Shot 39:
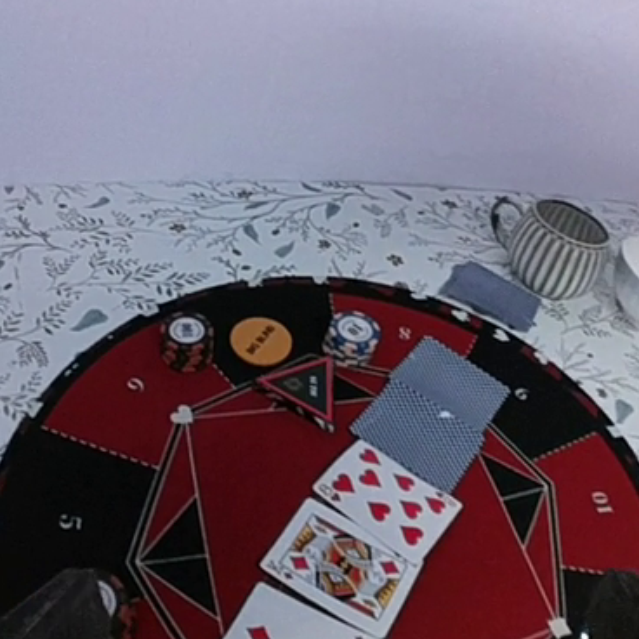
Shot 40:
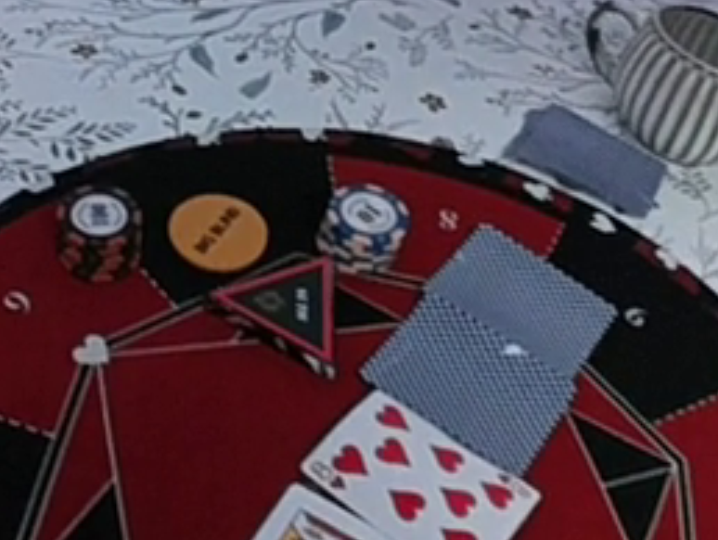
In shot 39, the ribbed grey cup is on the right.
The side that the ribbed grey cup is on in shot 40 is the right.
